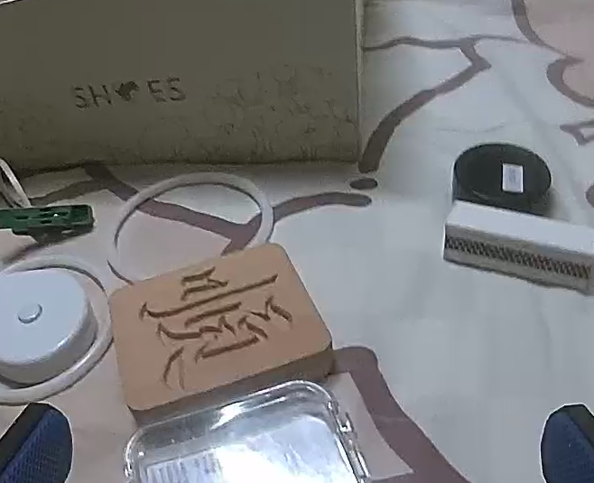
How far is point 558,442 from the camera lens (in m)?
0.098

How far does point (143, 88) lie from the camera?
0.886 feet

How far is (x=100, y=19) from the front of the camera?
242mm

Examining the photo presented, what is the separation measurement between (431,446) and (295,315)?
0.066 meters

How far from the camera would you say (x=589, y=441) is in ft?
0.290

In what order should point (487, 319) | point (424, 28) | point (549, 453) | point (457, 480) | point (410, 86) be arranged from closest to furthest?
1. point (549, 453)
2. point (457, 480)
3. point (487, 319)
4. point (410, 86)
5. point (424, 28)

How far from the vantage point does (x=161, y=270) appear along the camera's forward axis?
0.240m

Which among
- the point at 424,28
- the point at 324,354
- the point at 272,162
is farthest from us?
the point at 424,28

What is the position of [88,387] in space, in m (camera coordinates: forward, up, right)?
(0.195, -0.055, -0.079)

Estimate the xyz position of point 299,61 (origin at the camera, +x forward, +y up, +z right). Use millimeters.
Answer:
(254, 85, 1)

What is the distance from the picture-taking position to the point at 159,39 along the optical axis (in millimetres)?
249

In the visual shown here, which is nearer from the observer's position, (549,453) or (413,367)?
(549,453)

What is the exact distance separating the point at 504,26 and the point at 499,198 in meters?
0.229

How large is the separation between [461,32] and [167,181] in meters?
0.255

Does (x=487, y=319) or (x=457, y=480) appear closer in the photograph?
(x=457, y=480)

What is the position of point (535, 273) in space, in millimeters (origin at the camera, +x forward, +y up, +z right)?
(215, -13, 99)

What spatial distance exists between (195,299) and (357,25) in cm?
14.2

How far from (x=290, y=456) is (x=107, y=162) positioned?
21.0 centimetres

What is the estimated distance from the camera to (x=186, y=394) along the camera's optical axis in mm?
174

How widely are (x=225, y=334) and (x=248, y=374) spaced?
0.022 m

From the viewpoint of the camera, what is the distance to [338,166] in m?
0.288

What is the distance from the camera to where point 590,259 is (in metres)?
0.201

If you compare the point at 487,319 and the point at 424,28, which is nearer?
the point at 487,319
